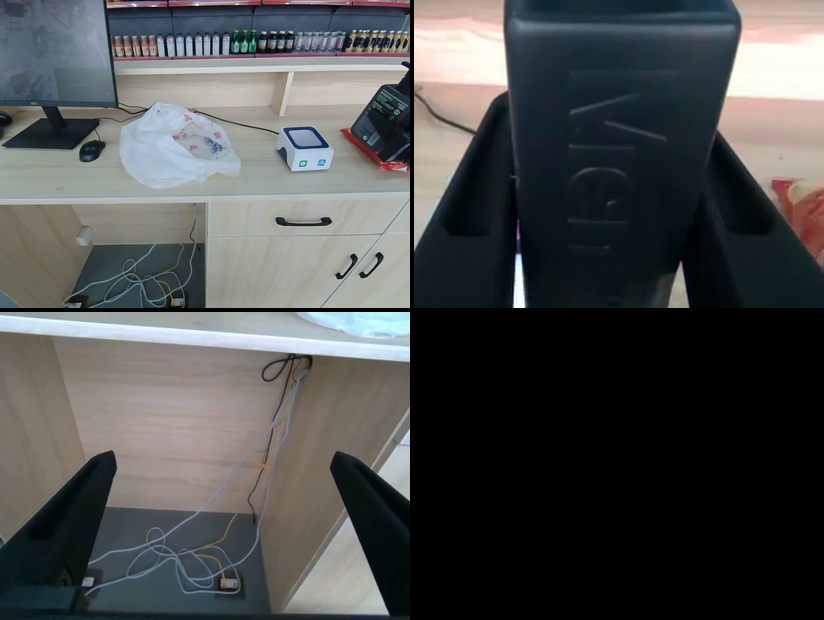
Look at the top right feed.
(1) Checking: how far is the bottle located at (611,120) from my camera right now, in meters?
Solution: 0.072 meters
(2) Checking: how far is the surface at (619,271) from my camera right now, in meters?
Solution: 0.098 meters
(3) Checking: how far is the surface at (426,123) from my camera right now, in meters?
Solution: 0.519 meters
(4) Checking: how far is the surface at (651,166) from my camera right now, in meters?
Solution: 0.079 meters
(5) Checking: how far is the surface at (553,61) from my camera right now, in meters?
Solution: 0.064 meters
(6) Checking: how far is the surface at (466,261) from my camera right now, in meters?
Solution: 0.073 meters
